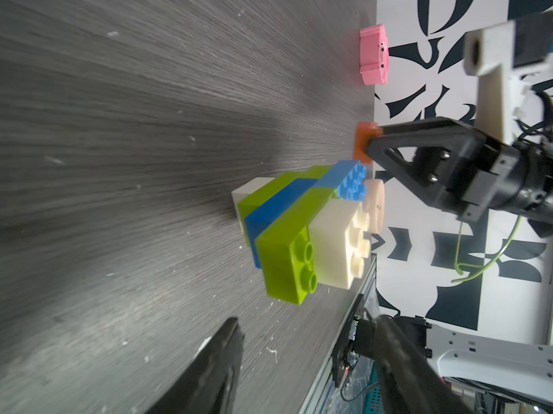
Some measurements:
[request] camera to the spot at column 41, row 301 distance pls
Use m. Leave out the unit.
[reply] 0.097
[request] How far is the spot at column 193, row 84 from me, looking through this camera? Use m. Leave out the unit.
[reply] 0.141
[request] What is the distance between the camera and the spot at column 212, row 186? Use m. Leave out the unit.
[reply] 0.159
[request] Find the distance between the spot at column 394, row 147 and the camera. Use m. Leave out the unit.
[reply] 0.184
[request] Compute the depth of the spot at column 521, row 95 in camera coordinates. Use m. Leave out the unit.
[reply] 0.156
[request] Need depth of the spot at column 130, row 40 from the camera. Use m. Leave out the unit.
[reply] 0.113
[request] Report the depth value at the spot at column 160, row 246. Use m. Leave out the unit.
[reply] 0.133
